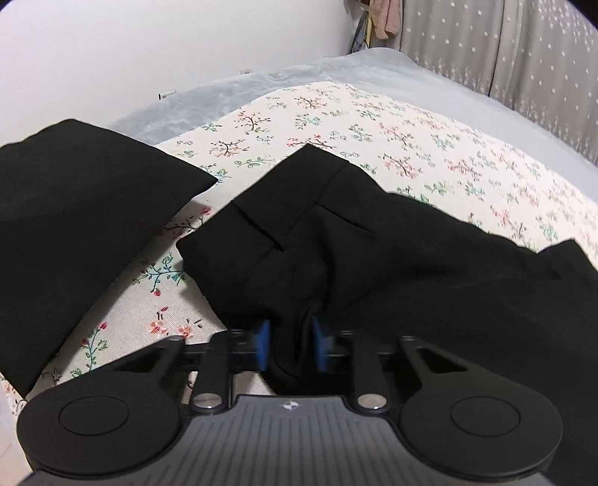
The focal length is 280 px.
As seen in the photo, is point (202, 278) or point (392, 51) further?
point (392, 51)

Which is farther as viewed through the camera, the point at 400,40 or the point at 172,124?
the point at 400,40

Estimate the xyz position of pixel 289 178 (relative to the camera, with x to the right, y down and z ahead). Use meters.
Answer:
(-0.002, -0.059, 0.205)

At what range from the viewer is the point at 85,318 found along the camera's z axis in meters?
0.143

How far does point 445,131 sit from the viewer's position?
37.7 centimetres

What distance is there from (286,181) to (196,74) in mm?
1155

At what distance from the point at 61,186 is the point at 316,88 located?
1.567 ft

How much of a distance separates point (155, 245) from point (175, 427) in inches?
6.49

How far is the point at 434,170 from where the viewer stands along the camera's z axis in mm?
289

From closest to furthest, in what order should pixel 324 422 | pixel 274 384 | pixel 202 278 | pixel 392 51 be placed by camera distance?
pixel 324 422
pixel 274 384
pixel 202 278
pixel 392 51

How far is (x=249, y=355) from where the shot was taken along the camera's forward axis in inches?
3.71

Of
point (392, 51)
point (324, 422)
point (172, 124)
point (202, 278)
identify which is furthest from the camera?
point (392, 51)

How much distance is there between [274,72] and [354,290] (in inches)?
23.76

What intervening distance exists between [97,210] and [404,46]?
2316 mm

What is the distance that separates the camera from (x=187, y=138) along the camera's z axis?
12.43 inches

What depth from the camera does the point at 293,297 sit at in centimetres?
14.4

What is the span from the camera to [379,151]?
30.8 centimetres

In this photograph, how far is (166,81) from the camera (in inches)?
35.05

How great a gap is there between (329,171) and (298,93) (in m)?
0.308

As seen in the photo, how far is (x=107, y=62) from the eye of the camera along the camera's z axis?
633 mm

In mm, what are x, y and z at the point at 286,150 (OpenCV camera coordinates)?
(-7, -119, 297)

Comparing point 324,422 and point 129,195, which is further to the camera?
point 129,195

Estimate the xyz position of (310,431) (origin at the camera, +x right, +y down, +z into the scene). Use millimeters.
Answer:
(4, 38, 51)
